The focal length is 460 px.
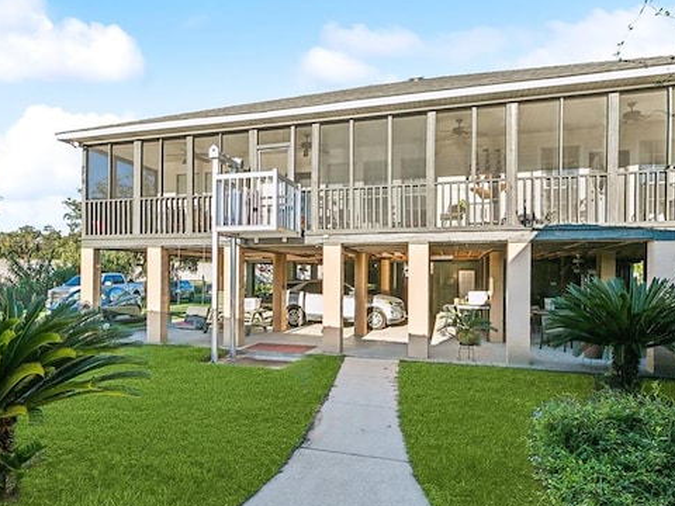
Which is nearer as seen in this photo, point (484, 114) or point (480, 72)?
point (484, 114)

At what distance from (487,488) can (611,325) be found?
3882mm

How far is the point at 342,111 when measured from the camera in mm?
10261

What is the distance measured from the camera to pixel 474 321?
33.3ft

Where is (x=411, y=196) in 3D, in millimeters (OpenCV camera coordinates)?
(1645, -1282, 10307)

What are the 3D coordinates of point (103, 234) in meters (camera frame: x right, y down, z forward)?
(-6.24, -0.51, 11.99)

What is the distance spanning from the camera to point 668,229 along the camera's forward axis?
868 cm

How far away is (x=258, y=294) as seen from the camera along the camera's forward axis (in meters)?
24.7

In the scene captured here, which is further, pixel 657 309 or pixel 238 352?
pixel 238 352

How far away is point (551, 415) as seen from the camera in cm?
348

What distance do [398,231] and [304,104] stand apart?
3794mm

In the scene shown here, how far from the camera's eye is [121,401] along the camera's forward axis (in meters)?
6.50

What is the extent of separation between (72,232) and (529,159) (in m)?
30.8

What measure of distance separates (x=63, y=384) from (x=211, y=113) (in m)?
9.60

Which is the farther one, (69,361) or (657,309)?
(657,309)

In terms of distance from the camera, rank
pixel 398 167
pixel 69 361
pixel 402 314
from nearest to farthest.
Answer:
pixel 69 361
pixel 398 167
pixel 402 314

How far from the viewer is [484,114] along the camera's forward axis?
10.1 m

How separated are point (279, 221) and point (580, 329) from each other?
19.1 feet

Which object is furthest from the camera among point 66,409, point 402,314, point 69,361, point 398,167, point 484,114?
point 402,314

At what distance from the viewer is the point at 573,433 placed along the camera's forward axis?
3365 mm

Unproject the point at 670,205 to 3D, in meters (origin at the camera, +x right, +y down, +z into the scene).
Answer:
(6.26, -0.89, 8.82)

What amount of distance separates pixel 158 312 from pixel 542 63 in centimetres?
1326

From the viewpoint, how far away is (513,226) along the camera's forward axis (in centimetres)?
945
